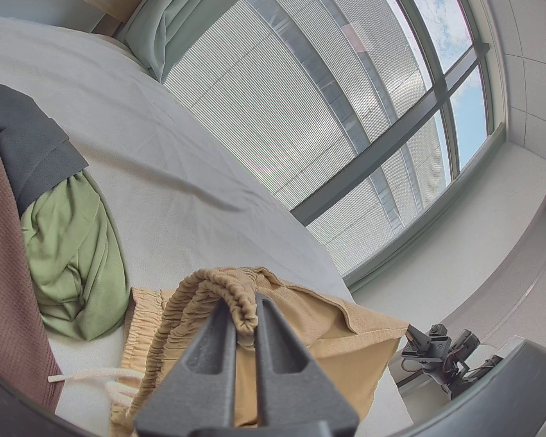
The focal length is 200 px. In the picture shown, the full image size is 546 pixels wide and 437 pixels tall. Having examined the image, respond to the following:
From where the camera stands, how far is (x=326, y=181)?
1.488 meters

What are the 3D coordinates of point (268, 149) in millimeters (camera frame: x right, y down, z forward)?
(-23, -422, 1189)

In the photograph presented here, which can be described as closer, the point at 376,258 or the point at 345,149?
the point at 345,149

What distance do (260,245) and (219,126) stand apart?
0.796m

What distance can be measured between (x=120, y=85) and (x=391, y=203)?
6.561 ft

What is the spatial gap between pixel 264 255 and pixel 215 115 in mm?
841

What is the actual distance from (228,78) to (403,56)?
1281 millimetres

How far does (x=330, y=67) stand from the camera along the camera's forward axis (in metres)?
0.996

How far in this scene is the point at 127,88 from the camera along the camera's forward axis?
15.29 inches

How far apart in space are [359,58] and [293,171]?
0.871m

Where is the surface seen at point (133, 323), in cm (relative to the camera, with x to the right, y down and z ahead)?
(-11.0, 9.1, 13.3)

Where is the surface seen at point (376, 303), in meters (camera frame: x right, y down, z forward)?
(1.012, 0.835, 1.843)

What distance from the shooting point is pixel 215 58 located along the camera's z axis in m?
0.788

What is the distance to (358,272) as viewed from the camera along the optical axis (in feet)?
6.429

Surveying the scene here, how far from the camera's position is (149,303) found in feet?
0.515

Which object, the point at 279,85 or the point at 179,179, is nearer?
the point at 179,179

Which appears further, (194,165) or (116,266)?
(194,165)

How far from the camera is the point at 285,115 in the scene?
109.2 cm

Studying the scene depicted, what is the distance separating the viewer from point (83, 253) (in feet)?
0.377

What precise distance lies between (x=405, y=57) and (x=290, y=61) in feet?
3.103

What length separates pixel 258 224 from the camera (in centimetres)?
63.2

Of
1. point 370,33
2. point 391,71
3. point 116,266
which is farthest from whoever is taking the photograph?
point 391,71

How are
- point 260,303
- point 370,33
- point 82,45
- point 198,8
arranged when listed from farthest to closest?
point 370,33 → point 198,8 → point 82,45 → point 260,303
